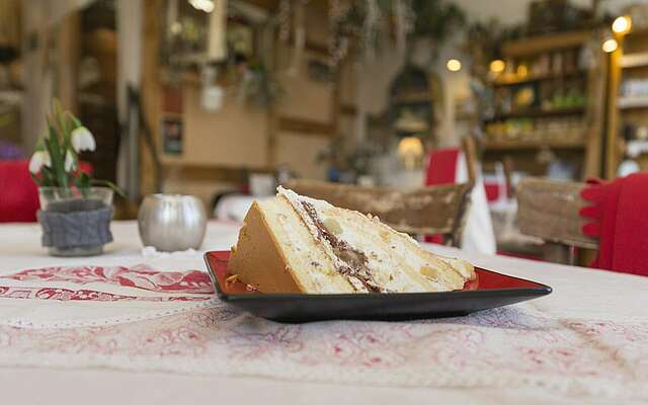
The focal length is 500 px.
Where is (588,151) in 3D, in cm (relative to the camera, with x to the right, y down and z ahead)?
(314, -61, 596)

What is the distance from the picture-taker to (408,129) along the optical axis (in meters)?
7.85

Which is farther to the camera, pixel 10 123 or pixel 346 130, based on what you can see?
pixel 346 130

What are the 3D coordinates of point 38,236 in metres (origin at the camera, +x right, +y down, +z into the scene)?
(-0.70, 0.08, 1.23)

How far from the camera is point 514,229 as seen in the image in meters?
3.52

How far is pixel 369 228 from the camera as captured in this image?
59cm

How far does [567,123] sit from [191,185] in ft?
16.0

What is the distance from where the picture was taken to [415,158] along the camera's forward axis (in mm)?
7574

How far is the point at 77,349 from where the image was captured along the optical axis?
408 mm

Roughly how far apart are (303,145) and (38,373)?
24.1ft

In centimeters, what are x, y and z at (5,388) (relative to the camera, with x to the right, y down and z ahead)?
(-22, 13, 35)

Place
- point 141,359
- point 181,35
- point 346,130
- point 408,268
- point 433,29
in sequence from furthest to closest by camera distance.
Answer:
point 346,130 > point 433,29 > point 181,35 > point 408,268 > point 141,359

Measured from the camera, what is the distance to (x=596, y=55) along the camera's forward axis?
5895 mm

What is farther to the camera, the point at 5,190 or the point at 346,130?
the point at 346,130

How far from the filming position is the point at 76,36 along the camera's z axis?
6238mm

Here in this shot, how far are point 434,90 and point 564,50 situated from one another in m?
1.79

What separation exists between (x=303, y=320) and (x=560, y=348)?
0.23 meters

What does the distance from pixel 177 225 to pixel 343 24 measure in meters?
6.95

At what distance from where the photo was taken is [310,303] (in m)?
0.42

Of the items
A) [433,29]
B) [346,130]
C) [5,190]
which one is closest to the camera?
[5,190]

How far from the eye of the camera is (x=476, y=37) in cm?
688

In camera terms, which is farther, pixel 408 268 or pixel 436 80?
pixel 436 80

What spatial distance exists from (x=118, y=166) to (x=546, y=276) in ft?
17.0
